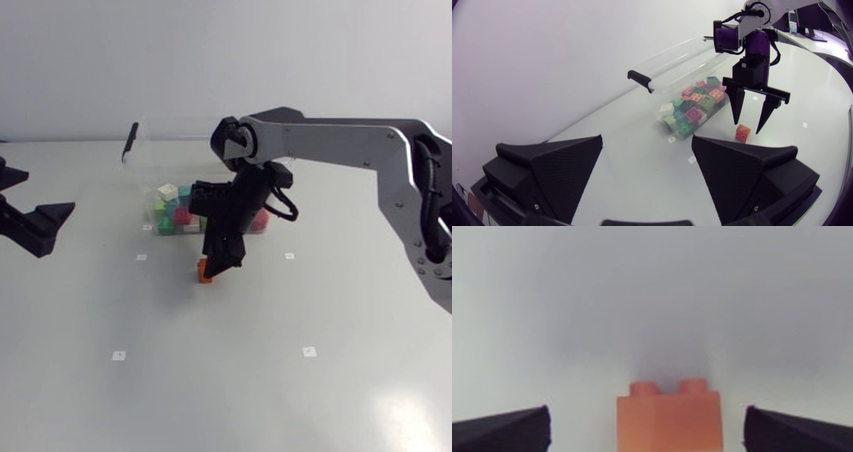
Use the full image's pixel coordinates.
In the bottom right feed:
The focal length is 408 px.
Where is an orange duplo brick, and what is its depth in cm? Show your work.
Pixel: (669, 420)
Edges: (617, 420), (719, 415)
Size in pixels = √((719 - 617)² + (420 - 415)²) = 102 px
Actual size ≈ 3.0 cm
Depth = focal length × actual size / size in pixels = 408 × 3.0 / 102 = 12.0 cm
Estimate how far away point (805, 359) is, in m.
0.149
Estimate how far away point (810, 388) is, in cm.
14.6
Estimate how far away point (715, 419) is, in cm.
11.6
